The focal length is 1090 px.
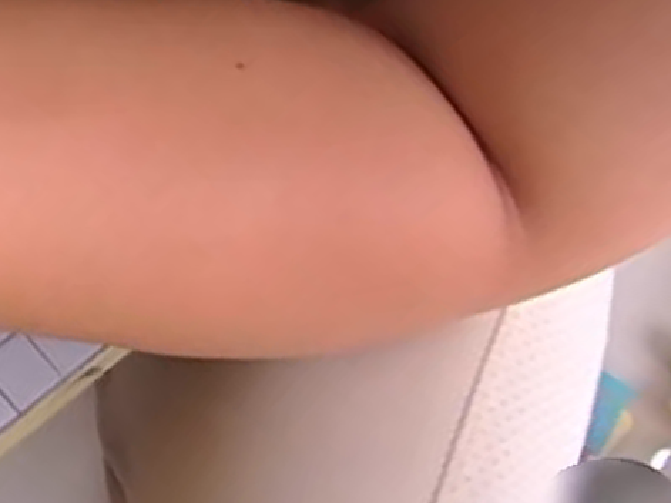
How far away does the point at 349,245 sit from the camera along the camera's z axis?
250 millimetres

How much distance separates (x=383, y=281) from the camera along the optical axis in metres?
0.260

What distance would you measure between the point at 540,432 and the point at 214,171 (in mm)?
166

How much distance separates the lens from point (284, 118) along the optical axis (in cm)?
24.0

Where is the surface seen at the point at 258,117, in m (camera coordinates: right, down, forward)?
(-0.017, -0.028, 0.237)

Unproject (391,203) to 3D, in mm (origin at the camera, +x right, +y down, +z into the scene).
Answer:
(12, -11, 251)

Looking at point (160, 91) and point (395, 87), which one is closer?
point (160, 91)

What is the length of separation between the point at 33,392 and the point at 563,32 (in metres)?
0.153

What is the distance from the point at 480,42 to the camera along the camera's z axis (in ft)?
0.829

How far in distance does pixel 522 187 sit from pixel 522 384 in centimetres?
10.3

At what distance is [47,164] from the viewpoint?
0.211 meters

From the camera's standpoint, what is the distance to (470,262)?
0.886ft

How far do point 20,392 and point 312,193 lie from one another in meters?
0.096

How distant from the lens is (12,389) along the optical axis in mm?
273

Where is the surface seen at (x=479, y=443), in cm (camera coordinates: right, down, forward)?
(4.2, 5.7, 32.5)

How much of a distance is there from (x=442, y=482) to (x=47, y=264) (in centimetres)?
14.4

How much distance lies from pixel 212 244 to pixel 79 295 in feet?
0.100

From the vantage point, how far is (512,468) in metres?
0.331

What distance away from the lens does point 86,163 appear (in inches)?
8.48
